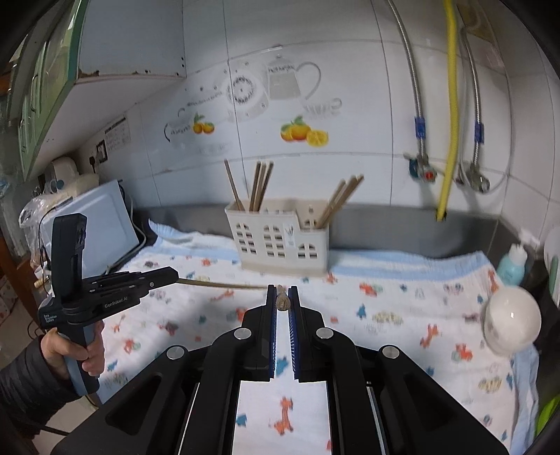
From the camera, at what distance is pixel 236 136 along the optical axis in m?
0.448

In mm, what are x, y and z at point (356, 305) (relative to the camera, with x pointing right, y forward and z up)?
(134, 345, -117)

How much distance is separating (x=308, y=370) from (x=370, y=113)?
0.434 meters

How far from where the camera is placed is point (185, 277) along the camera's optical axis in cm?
47.0

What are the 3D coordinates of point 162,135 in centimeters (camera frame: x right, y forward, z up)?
(-33.0, 49.5, 29.0)

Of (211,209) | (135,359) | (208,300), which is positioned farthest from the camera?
(211,209)

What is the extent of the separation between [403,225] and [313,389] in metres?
0.366

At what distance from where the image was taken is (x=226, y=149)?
1.547 feet

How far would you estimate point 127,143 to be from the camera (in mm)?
543

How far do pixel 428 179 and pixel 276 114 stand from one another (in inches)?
12.76

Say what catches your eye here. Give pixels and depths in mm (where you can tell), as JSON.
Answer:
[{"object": "white bowl", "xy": [511, 322]}, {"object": "blue bottle", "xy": [513, 266]}, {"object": "white appliance", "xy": [102, 231], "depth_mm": 495}]

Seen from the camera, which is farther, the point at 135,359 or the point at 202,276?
the point at 202,276

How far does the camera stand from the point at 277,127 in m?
0.413

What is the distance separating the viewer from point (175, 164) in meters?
0.533

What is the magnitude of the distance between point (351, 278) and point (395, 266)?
109mm

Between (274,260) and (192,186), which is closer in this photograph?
(274,260)

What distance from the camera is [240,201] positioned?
17.66 inches

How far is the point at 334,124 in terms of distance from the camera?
0.377m
